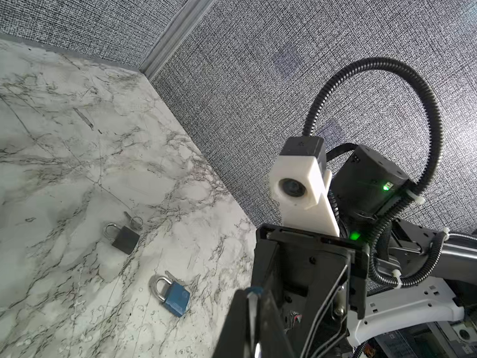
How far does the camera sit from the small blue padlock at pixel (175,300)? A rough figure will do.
33 centimeters
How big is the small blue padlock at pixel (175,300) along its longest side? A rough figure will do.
6 centimeters
